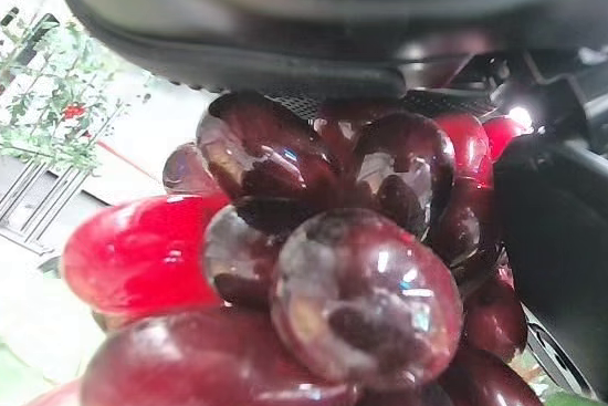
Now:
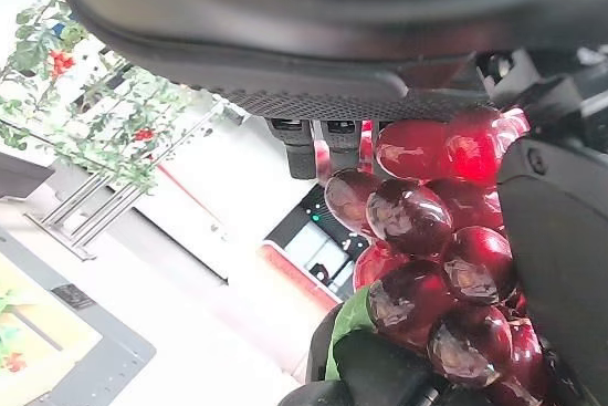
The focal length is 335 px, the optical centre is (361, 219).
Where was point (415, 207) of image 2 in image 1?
moved
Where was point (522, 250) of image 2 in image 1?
on the gripper
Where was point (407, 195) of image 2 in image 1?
moved
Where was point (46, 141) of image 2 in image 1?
out of view
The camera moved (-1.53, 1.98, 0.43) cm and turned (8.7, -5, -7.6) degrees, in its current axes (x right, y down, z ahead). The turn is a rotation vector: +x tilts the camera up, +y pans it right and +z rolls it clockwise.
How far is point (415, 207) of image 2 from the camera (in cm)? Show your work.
Match in image 1: it moved, so can't triangulate
Depth by eye: about 9.2 cm
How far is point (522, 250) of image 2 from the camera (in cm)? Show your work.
Match in image 1: it moves with the camera, so can't triangulate
Depth by eye: about 7.0 cm
